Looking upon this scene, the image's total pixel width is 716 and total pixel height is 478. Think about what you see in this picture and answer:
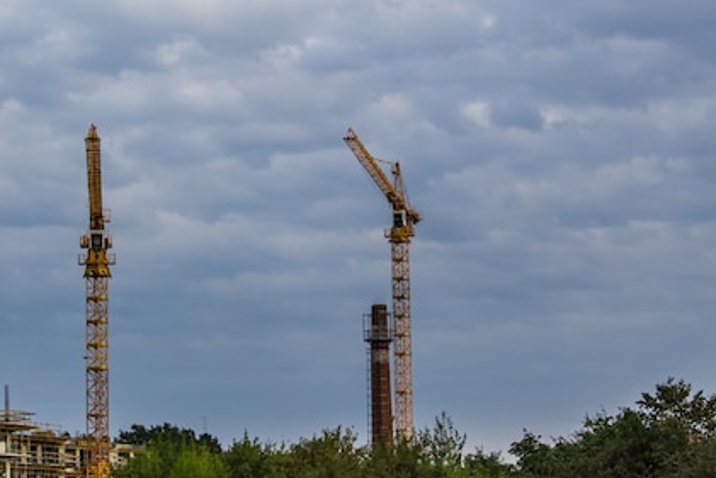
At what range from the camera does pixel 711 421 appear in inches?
2555

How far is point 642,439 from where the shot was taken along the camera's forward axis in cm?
6501

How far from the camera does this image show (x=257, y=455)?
77.4 metres

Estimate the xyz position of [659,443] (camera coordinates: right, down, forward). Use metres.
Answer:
(11.12, 7.54, 64.15)

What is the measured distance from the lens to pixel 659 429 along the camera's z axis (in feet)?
211

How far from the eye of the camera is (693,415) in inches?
2559

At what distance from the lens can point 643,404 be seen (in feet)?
215

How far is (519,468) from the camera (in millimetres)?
75319

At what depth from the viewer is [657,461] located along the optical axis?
6432cm

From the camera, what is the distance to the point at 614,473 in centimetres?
6468
